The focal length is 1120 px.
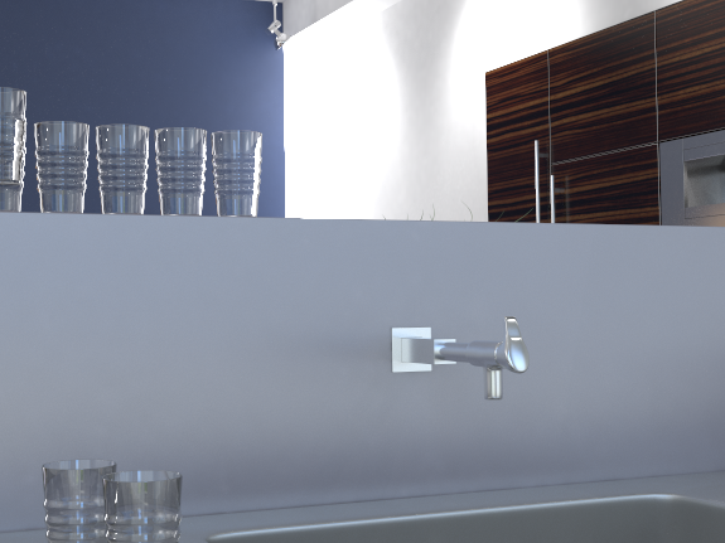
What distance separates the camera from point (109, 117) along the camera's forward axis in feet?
25.7

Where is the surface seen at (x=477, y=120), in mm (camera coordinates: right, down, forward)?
(665, -882, 6580)

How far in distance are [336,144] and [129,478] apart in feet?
24.2

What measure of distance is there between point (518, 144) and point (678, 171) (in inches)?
49.0

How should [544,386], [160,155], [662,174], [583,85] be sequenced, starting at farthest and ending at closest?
[583,85], [662,174], [544,386], [160,155]

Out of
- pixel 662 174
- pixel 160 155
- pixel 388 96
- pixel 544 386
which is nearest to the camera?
pixel 160 155

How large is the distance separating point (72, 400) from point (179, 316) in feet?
0.57

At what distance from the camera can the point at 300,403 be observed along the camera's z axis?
1.51 meters

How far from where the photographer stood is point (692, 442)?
1.81 metres

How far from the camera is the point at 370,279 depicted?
1.57 metres

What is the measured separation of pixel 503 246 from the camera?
1668mm

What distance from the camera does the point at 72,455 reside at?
1.37 metres

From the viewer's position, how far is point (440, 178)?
6.96 metres

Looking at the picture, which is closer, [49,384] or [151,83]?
[49,384]

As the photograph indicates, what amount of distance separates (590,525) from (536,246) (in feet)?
1.35

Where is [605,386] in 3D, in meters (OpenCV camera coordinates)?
(0.37, 0.17, 1.74)

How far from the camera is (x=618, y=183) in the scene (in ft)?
17.6

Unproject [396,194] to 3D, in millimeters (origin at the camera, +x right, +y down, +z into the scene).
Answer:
(223, -512, 7471)

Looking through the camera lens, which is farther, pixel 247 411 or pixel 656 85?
pixel 656 85

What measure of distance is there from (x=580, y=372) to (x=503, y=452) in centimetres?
18

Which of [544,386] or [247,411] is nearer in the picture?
[247,411]

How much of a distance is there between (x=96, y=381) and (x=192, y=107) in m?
6.92

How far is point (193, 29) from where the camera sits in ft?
26.7
